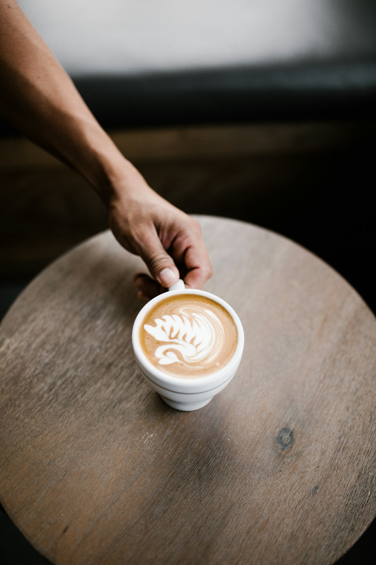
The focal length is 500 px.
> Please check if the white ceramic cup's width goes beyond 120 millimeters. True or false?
false
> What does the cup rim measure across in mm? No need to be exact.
93 millimeters
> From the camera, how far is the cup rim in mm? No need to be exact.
The depth is 417 millimeters.
